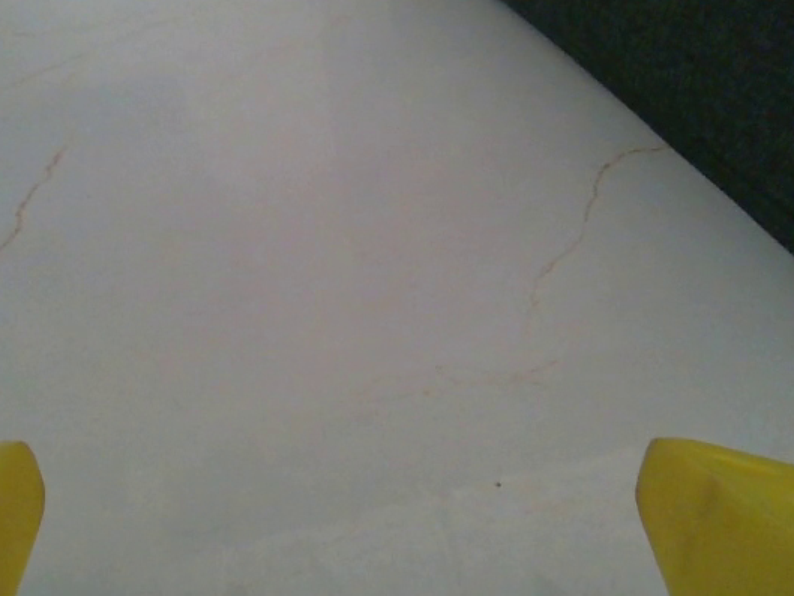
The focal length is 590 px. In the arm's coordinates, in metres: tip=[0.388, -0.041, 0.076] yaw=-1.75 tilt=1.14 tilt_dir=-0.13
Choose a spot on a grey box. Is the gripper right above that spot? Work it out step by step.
Grey box: at (658, 30)
Where the gripper would land: (364, 557)
Error right in the picture ≈ 0.104 m
Error up in the picture ≈ 0.144 m
Picture right, in the arm's axes = (cos(yaw), sin(yaw)) = (cos(-1.75), sin(-1.75)) = (-0.178, -0.984)
Picture up, in the arm's axes = (-sin(yaw), cos(yaw)) = (0.984, -0.178)
Move = error right · picture right + error up · picture up = 0.104 · (-0.178, -0.984) + 0.144 · (0.984, -0.178) = (0.123, -0.128) m
New position = tip + move = (0.388, -0.041) + (0.123, -0.128) = (0.511, -0.169) m
Distance to move = √(0.123² + (-0.128)²) = 0.178 m
Lined up (within 0.02 m)? 0.178 ≥ 0.02, so no
